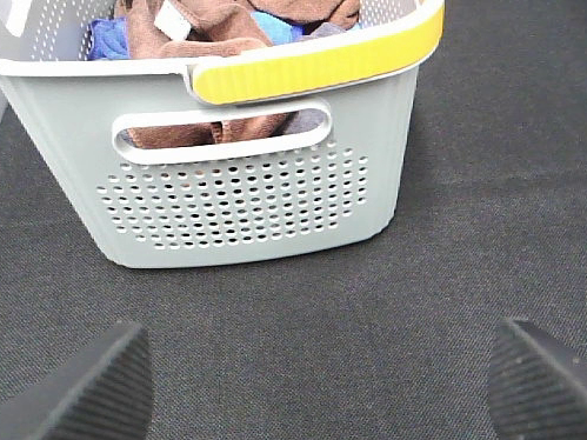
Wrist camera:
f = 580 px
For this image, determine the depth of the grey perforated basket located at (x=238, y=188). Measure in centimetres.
36.9 centimetres or so.
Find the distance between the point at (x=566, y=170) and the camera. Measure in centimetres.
48.3 centimetres from the camera.
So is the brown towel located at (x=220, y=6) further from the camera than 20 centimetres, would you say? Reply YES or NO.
YES
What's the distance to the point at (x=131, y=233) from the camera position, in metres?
0.399 metres.
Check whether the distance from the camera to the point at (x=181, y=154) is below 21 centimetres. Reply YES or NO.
NO
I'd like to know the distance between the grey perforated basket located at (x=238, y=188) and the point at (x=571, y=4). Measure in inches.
It comes to 19.4 inches.
